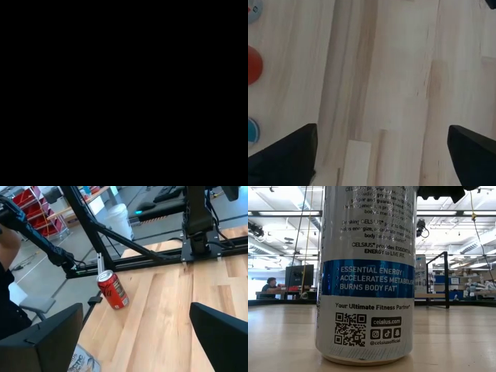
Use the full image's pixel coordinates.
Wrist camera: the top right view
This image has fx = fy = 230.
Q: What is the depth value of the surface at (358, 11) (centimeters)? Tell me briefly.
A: In camera coordinates, the surface at (358, 11) has a depth of 43.1cm.
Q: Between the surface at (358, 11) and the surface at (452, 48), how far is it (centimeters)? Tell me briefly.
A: The vector from the surface at (452, 48) to the surface at (358, 11) has a length of 18.9cm.
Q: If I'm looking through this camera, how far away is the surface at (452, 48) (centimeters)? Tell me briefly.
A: The surface at (452, 48) lies at roughly 43.4cm from the camera.
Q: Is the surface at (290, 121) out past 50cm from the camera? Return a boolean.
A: false
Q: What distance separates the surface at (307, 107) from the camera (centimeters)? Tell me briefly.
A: The range from the camera to the surface at (307, 107) is 36.8cm.
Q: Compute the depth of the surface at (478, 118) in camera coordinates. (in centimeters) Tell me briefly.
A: The surface at (478, 118) sits 42.7cm from the camera.
